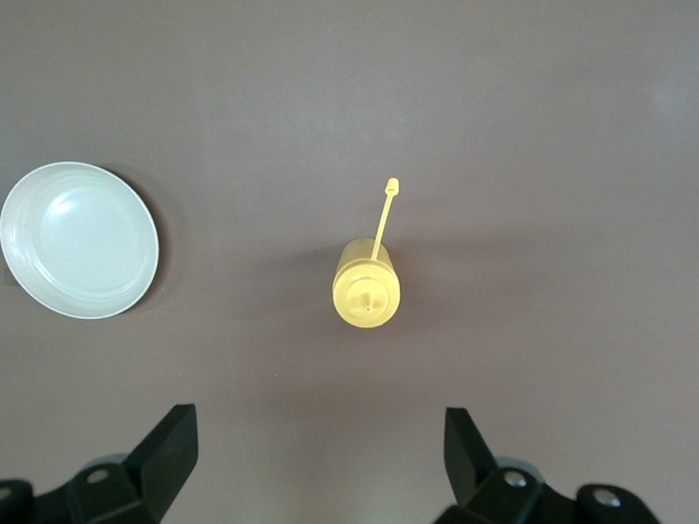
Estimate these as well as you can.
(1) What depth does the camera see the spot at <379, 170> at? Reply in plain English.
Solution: That's 52.3 centimeters.
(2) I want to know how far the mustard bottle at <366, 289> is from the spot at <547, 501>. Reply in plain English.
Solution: Roughly 28.0 centimeters in a straight line.
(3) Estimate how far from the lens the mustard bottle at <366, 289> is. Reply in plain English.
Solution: The mustard bottle at <366, 289> sits about 37.8 centimeters away.
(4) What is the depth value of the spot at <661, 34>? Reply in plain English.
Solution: Looks like 48.7 centimeters.
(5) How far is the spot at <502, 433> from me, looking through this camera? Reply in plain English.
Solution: Approximately 59.4 centimeters.
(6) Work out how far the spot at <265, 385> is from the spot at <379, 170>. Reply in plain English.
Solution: About 32.9 centimeters, straight-line.
